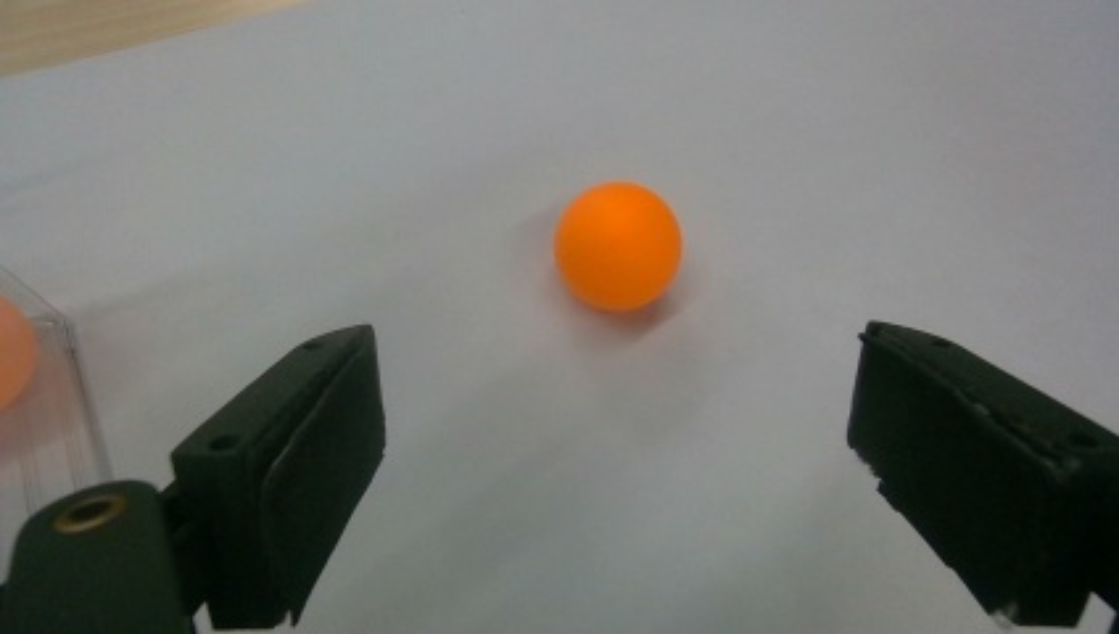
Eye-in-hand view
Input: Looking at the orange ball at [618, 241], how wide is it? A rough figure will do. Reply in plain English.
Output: The orange ball at [618, 241] has a width of 38 millimetres.
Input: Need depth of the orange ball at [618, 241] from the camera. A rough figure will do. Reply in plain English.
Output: In this image, the depth of the orange ball at [618, 241] is roughly 166 millimetres.
